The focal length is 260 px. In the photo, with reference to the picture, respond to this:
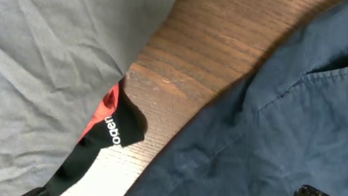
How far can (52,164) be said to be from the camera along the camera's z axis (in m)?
0.19

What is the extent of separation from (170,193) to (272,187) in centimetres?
10.6

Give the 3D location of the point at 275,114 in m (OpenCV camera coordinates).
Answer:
(0.101, 0.017, 0.255)

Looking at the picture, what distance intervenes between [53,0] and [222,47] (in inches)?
6.03

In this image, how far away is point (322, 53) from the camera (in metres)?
0.25

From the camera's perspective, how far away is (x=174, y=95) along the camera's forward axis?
0.826 ft

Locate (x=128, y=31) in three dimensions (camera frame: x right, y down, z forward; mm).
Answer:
(-37, -54, 211)

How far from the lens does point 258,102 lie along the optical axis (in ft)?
0.83

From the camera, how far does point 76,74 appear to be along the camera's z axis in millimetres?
202

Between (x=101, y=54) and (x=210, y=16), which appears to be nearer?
(x=101, y=54)

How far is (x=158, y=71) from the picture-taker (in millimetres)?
249

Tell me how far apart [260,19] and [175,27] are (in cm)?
8.3

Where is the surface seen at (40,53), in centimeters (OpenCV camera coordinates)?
(-10.5, -3.5, 20.2)

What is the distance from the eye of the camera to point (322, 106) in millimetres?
258

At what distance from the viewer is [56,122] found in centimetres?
19.5

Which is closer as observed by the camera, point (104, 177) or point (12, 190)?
point (12, 190)

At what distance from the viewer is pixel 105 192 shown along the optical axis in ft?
0.83

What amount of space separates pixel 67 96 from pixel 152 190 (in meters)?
0.12

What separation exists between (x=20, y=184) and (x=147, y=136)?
0.11 metres

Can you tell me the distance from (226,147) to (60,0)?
0.20m

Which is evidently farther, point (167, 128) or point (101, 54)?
point (167, 128)
